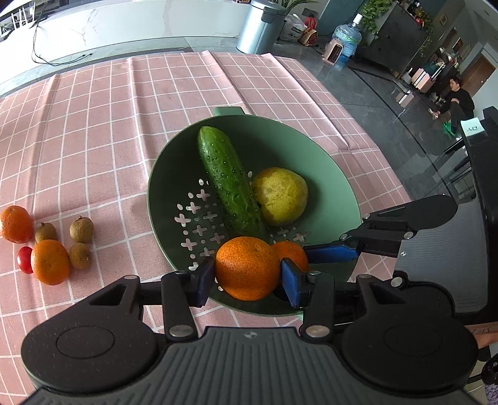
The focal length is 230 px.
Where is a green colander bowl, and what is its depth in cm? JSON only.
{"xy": [185, 214], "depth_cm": 24.7}
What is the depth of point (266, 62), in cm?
48.6
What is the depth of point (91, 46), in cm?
95.5
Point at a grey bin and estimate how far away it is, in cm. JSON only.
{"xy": [263, 24], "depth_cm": 111.5}
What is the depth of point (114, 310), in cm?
6.2
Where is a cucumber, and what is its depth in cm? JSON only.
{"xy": [227, 176], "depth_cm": 20.9}
